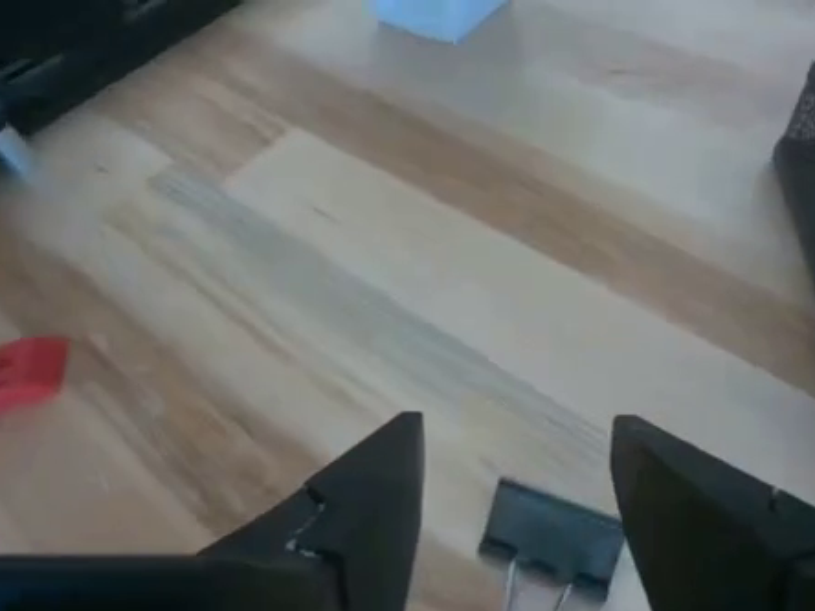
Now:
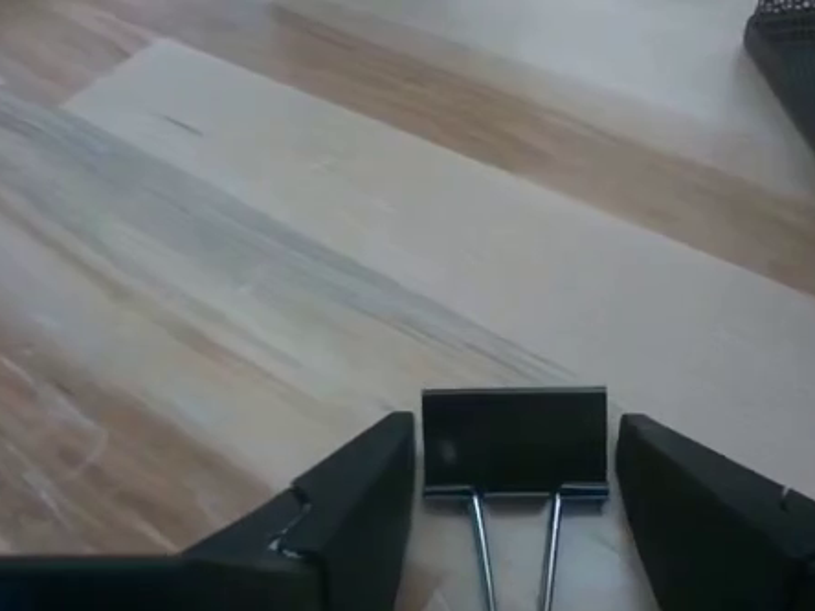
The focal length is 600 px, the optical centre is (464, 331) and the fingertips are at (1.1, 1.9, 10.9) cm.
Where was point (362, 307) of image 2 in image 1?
[466, 381]
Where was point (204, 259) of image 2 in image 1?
[343, 331]
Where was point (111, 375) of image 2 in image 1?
[279, 419]
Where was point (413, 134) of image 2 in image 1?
[501, 231]
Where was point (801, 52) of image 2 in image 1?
[811, 175]
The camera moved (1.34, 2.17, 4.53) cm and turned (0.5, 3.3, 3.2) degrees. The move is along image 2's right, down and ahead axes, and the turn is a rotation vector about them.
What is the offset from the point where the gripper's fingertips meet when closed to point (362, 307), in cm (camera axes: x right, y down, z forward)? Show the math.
Match in image 1: (466, 381)
Lens distortion: small
Corrected for the turn = (466, 381) rotated by (-0.5, -3.3, -3.2) degrees = (434, 387)
Shift in y = 387 - 307 = 80 px
Pixels from centre = 387 - 331 = 56 px
Depth = (focal length * move down - pixels from centre * move ahead) / shift = (600 * 2.17 - 56 * 4.53) / 80 = (1302 - 253.68) / 80 = 1048.32 / 80 = 13.1 cm
Right of the camera = (x - centre x) * depth / focal length = (362 - 464) * 13.1 / 600 = -2.2 cm
Down from the camera = (y - centre y) * depth / focal length = (307 - 331) * 13.1 / 600 = -0.5 cm
Offset = (right, down, depth) - fingertips = (-2.2, -0.5, 13.1) - (1.1, 1.9, 10.9) = (-3.3, -2.4, 2.2) cm
Between the fingers? no
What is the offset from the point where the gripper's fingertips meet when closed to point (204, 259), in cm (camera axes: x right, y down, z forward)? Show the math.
Match in image 1: (343, 331)
Lens distortion: small
Corrected for the turn = (343, 331) rotated by (-0.5, -3.3, -3.2) degrees = (307, 344)
Shift in x = 307 - 204 = 103 px
Pixels from centre = 307 - 464 = -157 px
Depth = (focal length * move right - pixels from centre * move ahead) / shift = (600 * 1.34 - (-157) * 4.53) / 103 = (804 - (-711.21)) / 103 = 1515.21 / 103 = 14.7 cm
Right of the camera = (x - centre x) * depth / focal length = (204 - 464) * 14.7 / 600 = -6.4 cm
Down from the camera = (y - centre y) * depth / focal length = (259 - 331) * 14.7 / 600 = -1.8 cm
Offset = (right, down, depth) - fingertips = (-6.4, -1.8, 14.7) - (1.1, 1.9, 10.9) = (-7.5, -3.7, 3.8) cm
Between the fingers? no
